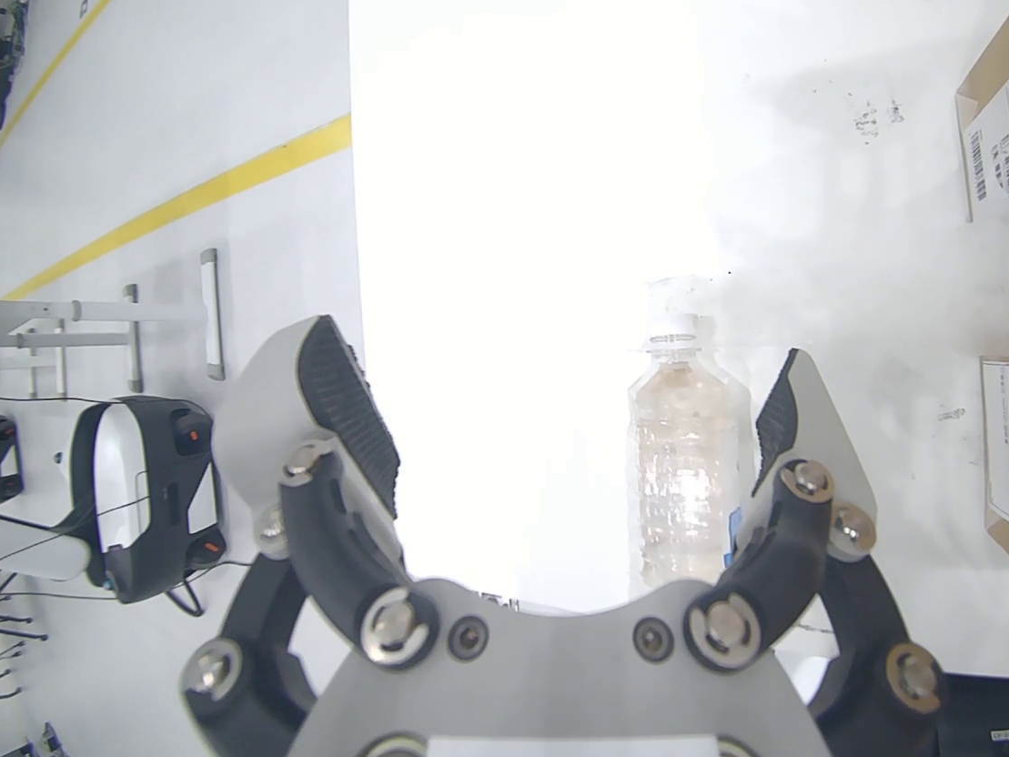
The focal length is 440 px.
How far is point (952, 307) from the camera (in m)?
0.22
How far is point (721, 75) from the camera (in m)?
0.27
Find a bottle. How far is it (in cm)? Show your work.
Pixel: (683, 449)
Edges: (630, 452), (738, 450)
Size in pixels = √((738 - 630)² + (452 - 450)²) = 108 px
True size ≈ 6.8 cm
Depth = focal length · true size / size in pixels = 440 · 6.8 / 108 = 27.7 cm
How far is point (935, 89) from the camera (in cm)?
22.0
